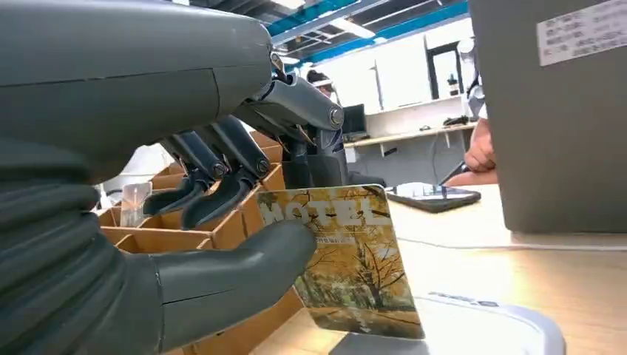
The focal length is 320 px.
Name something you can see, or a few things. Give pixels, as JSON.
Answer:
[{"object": "card", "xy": [356, 259]}]

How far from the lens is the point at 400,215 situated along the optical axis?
413mm

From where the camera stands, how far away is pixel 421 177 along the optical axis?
8.178 feet

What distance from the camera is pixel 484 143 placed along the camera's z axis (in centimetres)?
77.2

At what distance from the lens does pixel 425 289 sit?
0.233 m
